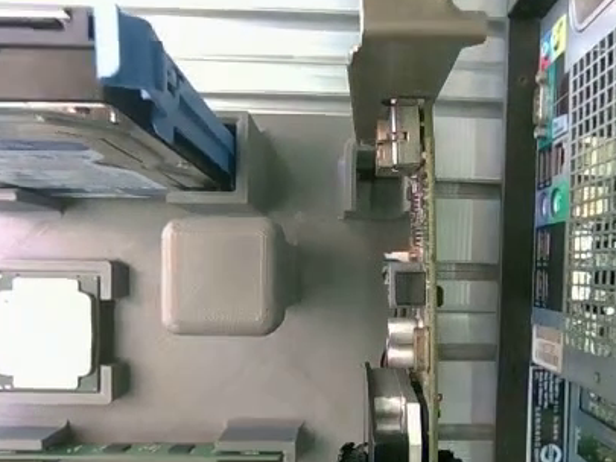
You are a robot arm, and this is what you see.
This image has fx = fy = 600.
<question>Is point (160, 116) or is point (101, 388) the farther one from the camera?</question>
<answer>point (101, 388)</answer>
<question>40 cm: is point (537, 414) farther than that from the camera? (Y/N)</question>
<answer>N</answer>
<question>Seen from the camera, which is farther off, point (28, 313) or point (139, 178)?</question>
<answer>point (28, 313)</answer>
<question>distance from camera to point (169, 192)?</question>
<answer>around 26.1 cm</answer>
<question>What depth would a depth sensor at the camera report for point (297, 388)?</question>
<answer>around 28.6 cm</answer>
